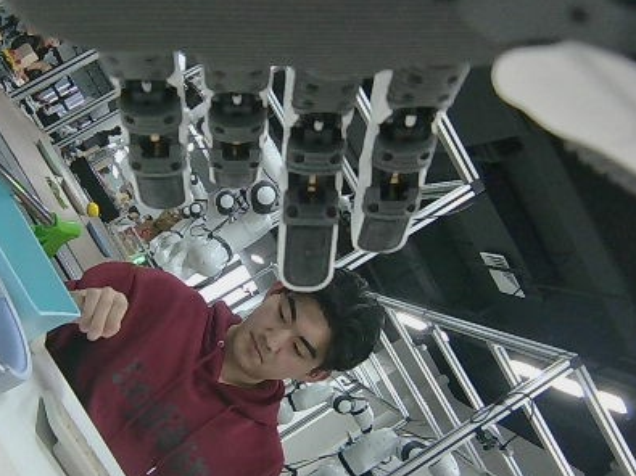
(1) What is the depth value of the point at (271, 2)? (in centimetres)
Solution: Depth: 9.3 centimetres.
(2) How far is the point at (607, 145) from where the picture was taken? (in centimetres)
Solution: The point at (607, 145) sits about 11.1 centimetres away.
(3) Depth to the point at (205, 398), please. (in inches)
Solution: About 51.2 inches.
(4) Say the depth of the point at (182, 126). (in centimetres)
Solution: Looks like 19.6 centimetres.
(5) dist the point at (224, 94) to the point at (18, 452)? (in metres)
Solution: approx 0.617 metres
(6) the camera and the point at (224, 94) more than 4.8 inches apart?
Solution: yes
